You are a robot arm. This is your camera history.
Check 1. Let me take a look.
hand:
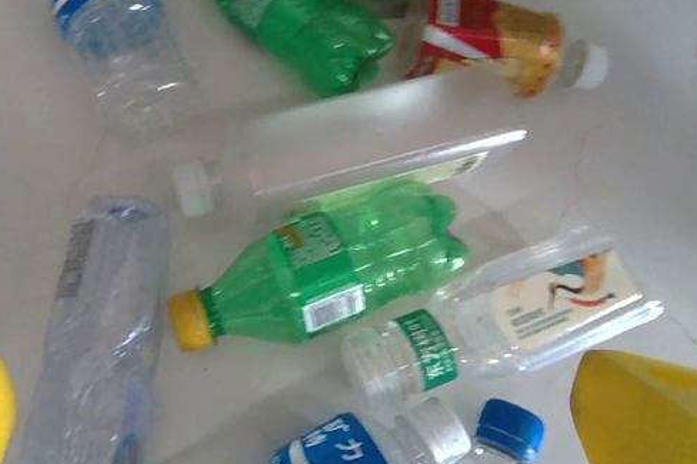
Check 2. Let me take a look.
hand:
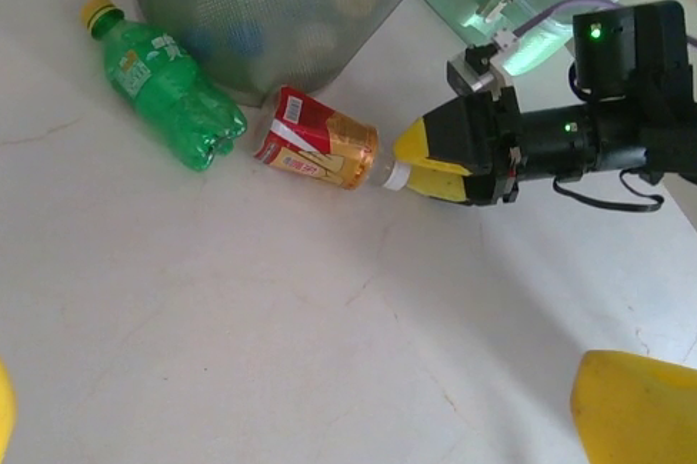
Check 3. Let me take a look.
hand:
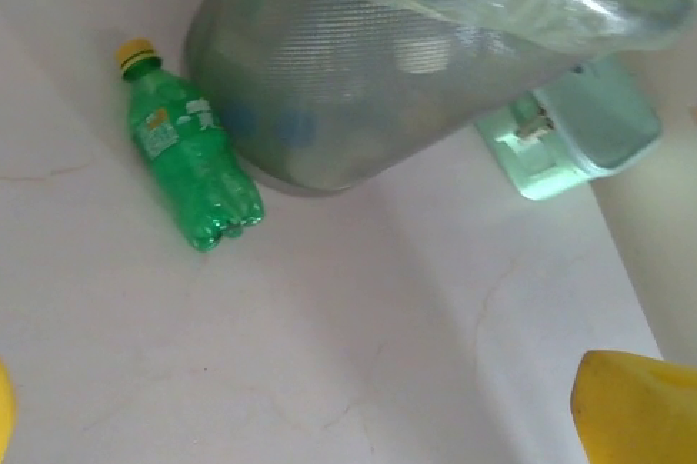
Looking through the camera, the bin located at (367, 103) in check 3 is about 358 millimetres away.
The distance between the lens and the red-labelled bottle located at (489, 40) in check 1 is 346 millimetres.
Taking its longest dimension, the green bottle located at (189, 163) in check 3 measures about 163 millimetres.
